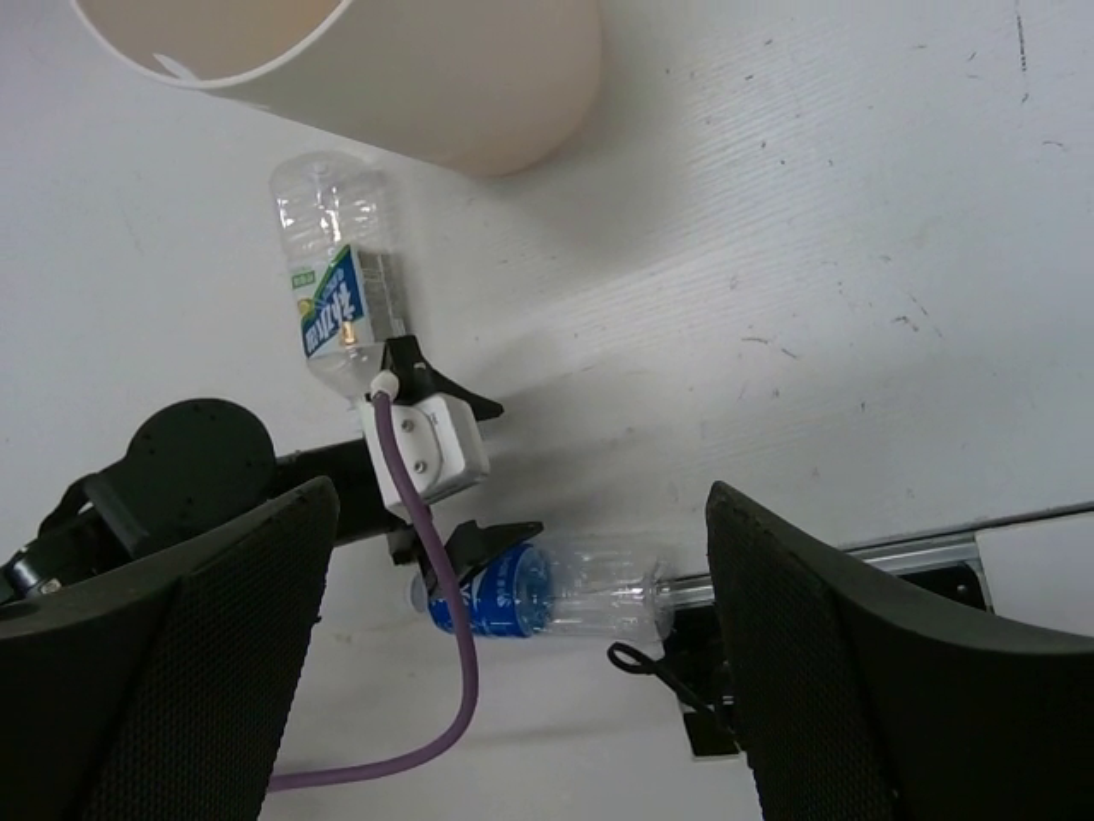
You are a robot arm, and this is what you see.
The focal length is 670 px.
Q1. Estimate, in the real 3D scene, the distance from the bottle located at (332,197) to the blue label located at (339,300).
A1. Around 101 millimeters.

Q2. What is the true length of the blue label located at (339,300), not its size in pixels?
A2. My estimate is 69 millimeters.

